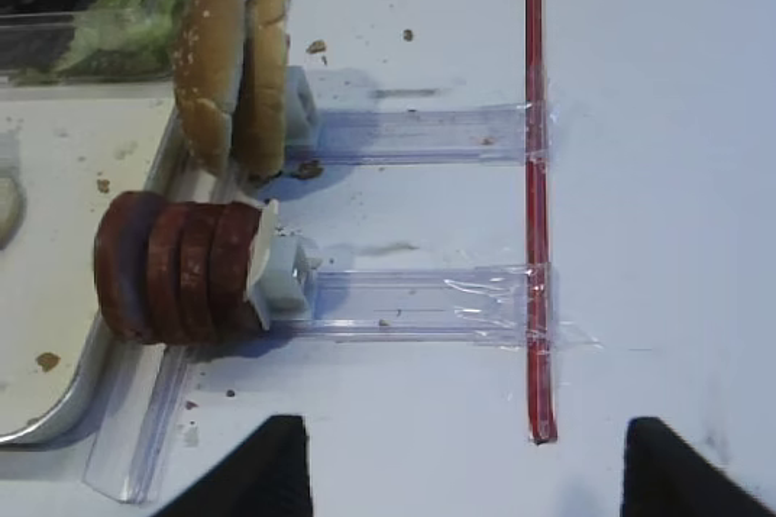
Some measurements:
From the end effector fingertips to the sesame buns @ (230, 74) it is 24 cm.
From the end effector fingertips to the meat patties @ (174, 268) it is 21 cm.
